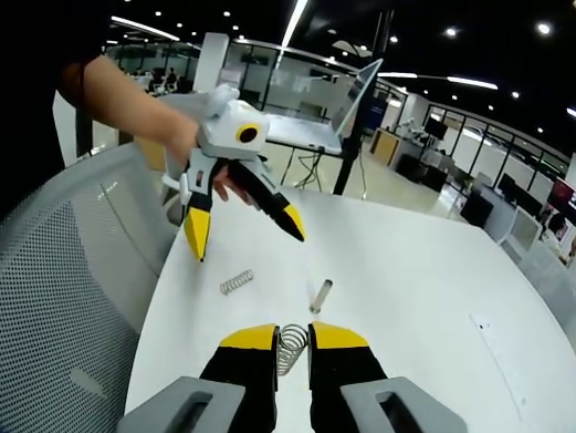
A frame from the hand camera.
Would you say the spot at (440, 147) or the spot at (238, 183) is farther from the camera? spot at (440, 147)
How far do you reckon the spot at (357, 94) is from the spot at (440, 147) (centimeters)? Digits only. 619.6
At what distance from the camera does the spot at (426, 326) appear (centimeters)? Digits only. 31.2
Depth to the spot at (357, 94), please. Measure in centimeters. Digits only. 46.9
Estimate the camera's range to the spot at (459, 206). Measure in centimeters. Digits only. 420.5
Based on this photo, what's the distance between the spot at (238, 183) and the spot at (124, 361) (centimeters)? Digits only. 27.7
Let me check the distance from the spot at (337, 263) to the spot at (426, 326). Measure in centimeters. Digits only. 20.1
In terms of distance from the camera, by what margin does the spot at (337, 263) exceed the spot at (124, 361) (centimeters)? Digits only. 23.4
